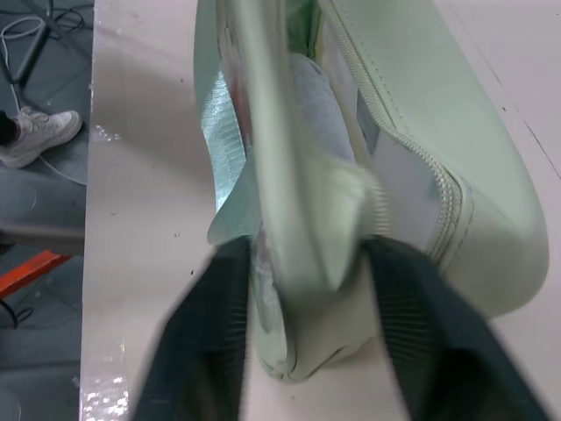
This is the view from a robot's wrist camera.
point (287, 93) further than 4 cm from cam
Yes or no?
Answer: yes
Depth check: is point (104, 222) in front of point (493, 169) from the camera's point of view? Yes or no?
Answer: no
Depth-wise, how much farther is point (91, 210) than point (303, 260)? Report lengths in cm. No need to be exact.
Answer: 17 cm
